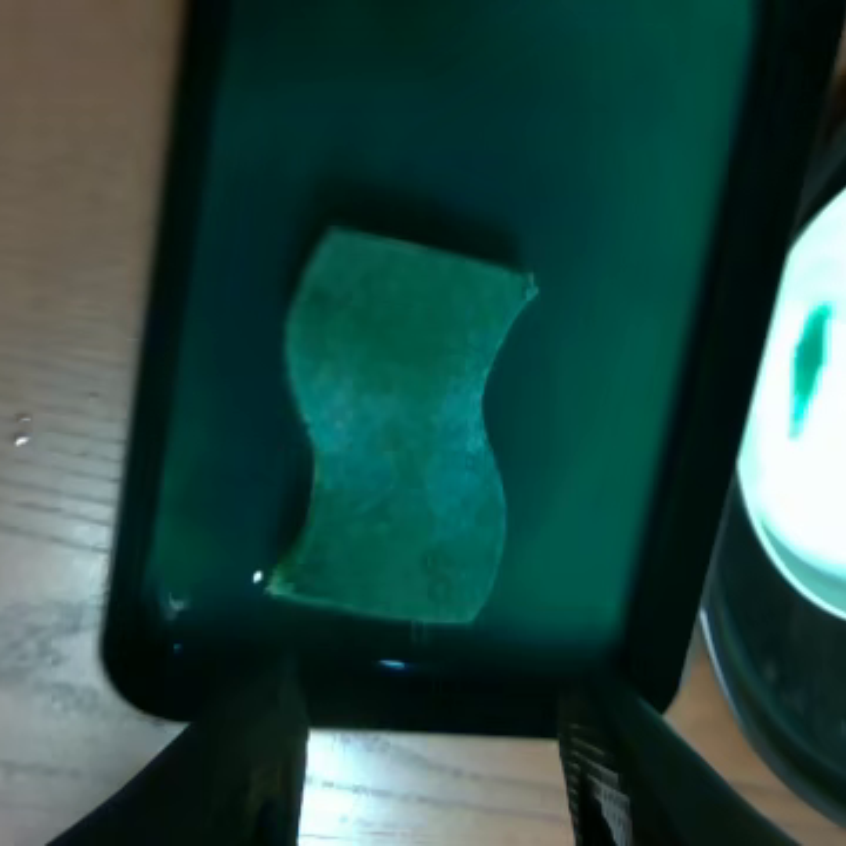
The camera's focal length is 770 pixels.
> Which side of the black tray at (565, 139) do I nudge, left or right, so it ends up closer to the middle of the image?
Right
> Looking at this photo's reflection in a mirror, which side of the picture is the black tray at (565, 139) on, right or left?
Left
